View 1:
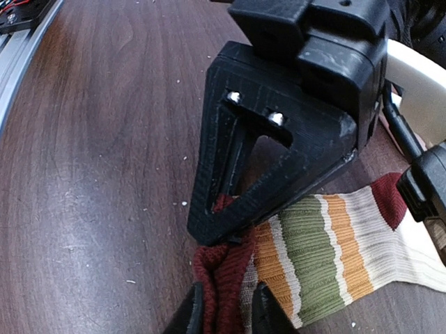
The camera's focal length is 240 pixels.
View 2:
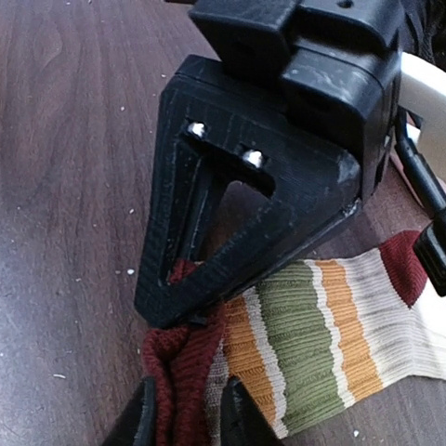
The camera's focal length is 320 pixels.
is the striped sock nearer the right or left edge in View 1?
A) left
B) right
B
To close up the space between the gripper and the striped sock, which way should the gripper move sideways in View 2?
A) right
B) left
A
